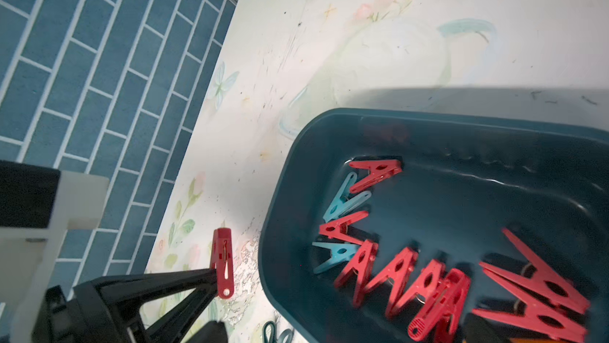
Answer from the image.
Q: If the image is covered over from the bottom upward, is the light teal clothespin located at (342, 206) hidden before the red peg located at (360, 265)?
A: no
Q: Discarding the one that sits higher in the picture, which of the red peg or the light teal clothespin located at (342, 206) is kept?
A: the red peg
